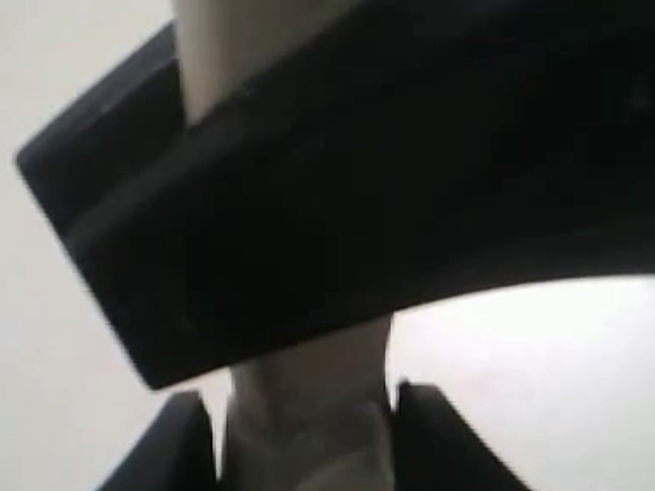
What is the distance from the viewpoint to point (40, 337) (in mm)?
382

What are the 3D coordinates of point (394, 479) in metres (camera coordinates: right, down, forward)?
(0.009, 0.031, 0.113)

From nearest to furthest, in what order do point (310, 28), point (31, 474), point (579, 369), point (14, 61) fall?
point (310, 28) → point (31, 474) → point (579, 369) → point (14, 61)

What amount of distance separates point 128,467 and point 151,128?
4.0 centimetres

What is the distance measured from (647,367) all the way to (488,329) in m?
0.072

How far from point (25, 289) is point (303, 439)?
1.075 feet

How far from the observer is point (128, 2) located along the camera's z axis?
22.57 inches

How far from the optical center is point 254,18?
0.069 m

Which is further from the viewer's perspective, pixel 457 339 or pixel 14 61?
pixel 14 61

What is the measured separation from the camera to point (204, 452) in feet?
0.336

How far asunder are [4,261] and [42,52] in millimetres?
176

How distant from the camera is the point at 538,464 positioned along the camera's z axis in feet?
1.183

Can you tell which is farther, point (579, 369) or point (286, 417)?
point (579, 369)

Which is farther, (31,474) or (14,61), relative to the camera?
(14,61)

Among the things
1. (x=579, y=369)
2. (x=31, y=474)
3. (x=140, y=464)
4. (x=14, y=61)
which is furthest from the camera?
(x=14, y=61)

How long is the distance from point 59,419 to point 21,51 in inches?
10.65

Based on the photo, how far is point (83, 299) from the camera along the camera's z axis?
0.398 m

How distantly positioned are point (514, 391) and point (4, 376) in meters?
0.223

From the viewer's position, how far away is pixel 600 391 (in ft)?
1.274

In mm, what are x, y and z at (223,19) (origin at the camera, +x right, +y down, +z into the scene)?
(-8, -18, 68)

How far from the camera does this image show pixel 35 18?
552 mm

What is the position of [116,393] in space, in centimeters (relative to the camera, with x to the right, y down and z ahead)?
(-9.1, 6.4, 36.6)

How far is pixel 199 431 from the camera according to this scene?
4.04 inches
